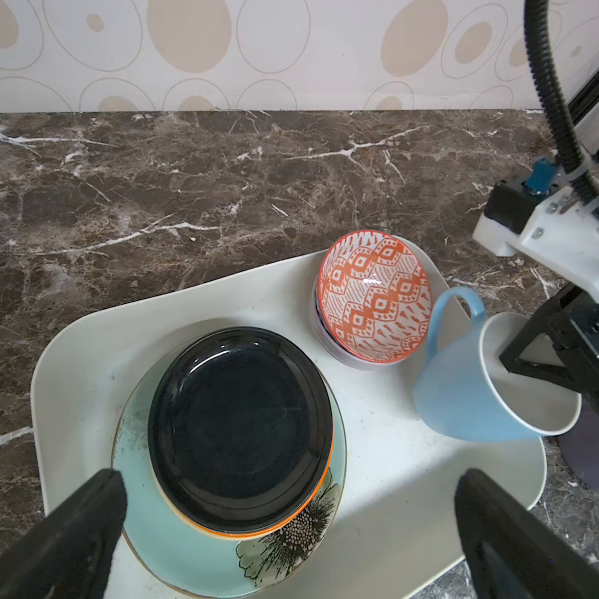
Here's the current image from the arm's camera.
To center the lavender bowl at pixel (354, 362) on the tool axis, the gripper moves 61 millimeters right and 98 millimeters down.
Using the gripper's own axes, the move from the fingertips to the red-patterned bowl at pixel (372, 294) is 89 millimeters right, 67 millimeters down and 253 millimeters forward.
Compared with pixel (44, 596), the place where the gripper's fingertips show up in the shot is higher.
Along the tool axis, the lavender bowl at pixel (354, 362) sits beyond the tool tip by 186 millimeters.
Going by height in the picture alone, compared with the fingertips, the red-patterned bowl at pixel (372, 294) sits higher.
